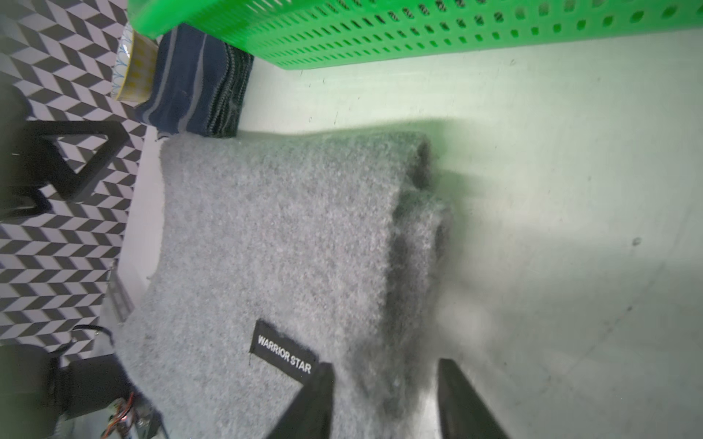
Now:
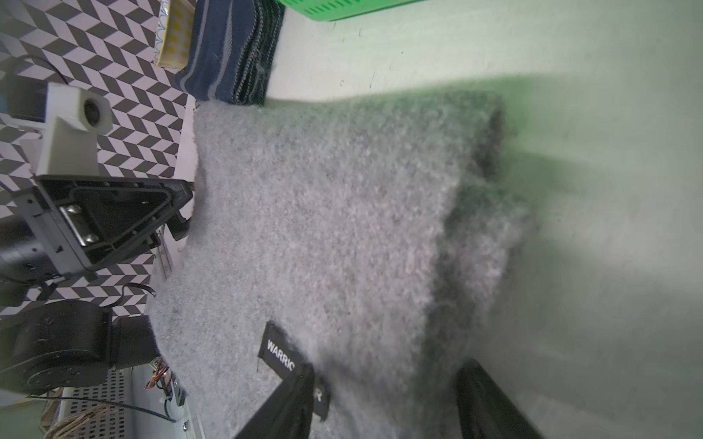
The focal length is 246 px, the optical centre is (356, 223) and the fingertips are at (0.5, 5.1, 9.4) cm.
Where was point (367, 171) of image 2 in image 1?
[339, 186]
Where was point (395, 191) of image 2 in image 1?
[360, 198]
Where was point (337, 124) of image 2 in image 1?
[313, 154]
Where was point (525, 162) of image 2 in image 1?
[448, 176]
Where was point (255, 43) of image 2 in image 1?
[228, 84]
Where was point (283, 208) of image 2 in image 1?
[270, 221]
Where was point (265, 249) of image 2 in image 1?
[252, 258]
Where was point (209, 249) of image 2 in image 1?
[188, 270]
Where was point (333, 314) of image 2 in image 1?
[318, 296]
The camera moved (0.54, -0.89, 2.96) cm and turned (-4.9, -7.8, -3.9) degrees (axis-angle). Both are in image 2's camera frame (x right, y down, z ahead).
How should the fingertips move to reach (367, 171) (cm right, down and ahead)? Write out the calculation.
Match in image 1: (339, 186)
Lens distortion: small
With the camera's turn undone = (339, 186) rotated by (4.9, 7.8, 3.9) degrees = (376, 164)
Shift in x = 376 - 367 = 9 px, too small to triangulate
Depth by eye: about 8.6 cm
Right of the camera = (x - centre x) * depth / focal length = (367 - 356) * 8.6 / 246 = 0.4 cm
Down from the camera = (y - centre y) * depth / focal length = (171 - 223) * 8.6 / 246 = -1.8 cm
Offset = (right, down, depth) - fingertips = (0.4, -1.8, 8.6) - (0.5, 5.1, 9.4) = (-0.1, -6.9, -0.8) cm
Would closing now pinch that exact spot? no
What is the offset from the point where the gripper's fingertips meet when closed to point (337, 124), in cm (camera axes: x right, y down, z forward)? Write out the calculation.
Match in image 1: (313, 154)
Lens distortion: small
With the camera's turn undone = (313, 154) rotated by (4.9, 7.8, 3.9) degrees = (352, 130)
Shift in x = 352 - 337 = 15 px
Pixels from centre = 352 - 356 = -4 px
Depth = (focal length * move right - pixels from centre * move ahead) / shift = (246 * 0.54 - (-4) * 2.96) / 15 = (132.84 - (-11.84)) / 15 = 144.68 / 15 = 9.6 cm
Right of the camera: about -0.8 cm
Down from the camera: about -3.6 cm
Offset = (right, down, depth) - fingertips = (-0.8, -3.6, 9.6) - (0.5, 5.1, 9.4) = (-1.3, -8.7, 0.2) cm
Would closing now pinch that exact spot? no
